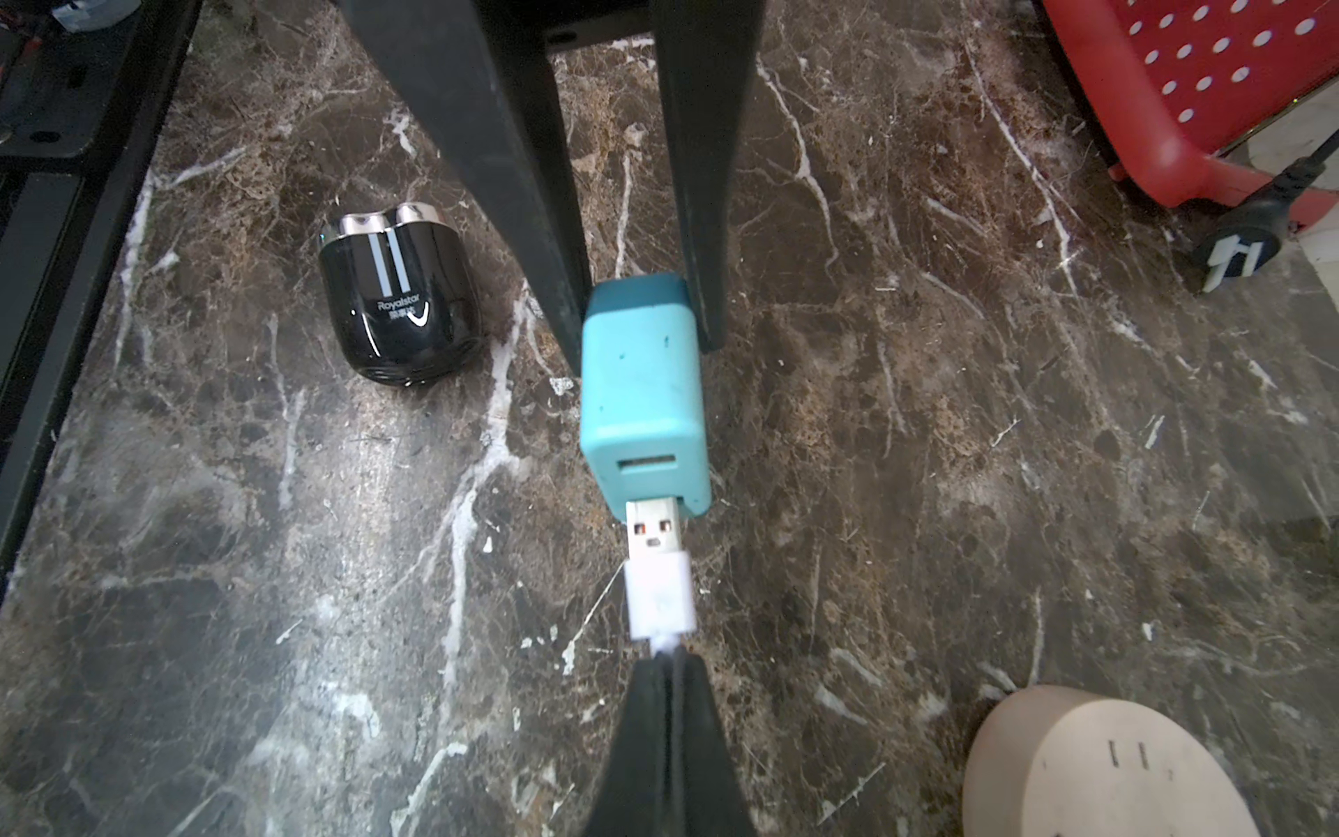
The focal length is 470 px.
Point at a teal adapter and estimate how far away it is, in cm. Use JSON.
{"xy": [644, 425], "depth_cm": 9.1}
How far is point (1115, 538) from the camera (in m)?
0.235
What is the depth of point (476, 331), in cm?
19.9
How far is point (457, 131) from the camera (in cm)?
8.3
